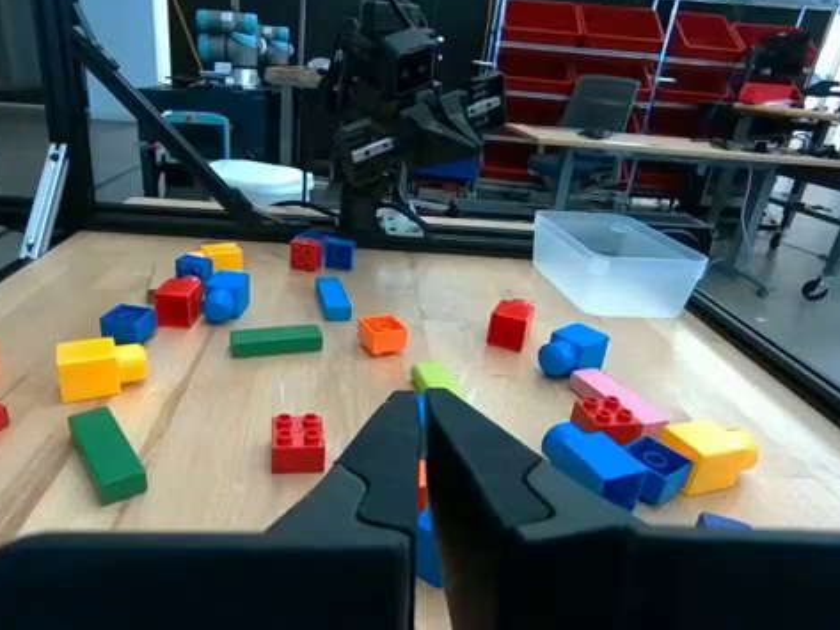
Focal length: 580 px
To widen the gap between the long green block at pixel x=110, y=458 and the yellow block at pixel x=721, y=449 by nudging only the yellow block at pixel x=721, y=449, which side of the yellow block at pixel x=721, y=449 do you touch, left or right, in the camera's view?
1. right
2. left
2

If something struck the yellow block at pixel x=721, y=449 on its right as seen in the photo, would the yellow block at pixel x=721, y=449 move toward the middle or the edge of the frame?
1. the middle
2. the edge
1

